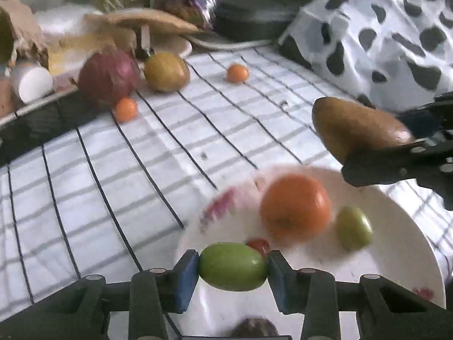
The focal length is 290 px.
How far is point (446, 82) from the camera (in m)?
0.321
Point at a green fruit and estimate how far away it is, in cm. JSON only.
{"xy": [233, 265], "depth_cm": 14.1}
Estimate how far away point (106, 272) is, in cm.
20.0
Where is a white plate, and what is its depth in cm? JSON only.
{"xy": [420, 243], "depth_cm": 20.4}
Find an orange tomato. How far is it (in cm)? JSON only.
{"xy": [295, 211], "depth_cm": 19.1}
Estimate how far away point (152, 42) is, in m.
0.450
